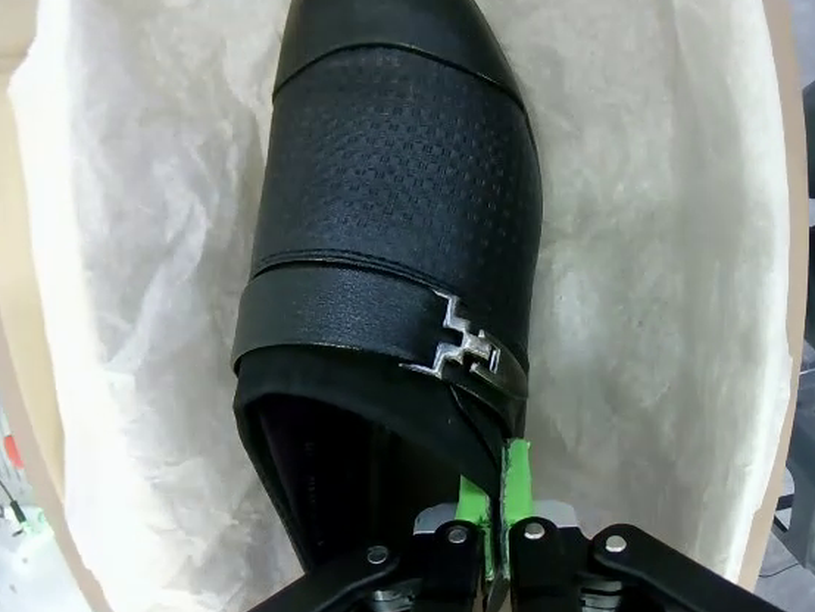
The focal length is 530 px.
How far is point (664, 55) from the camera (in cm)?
20.0
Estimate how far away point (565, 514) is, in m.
0.11
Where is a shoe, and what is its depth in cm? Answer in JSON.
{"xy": [383, 339], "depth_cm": 11.5}
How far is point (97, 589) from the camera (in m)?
0.39
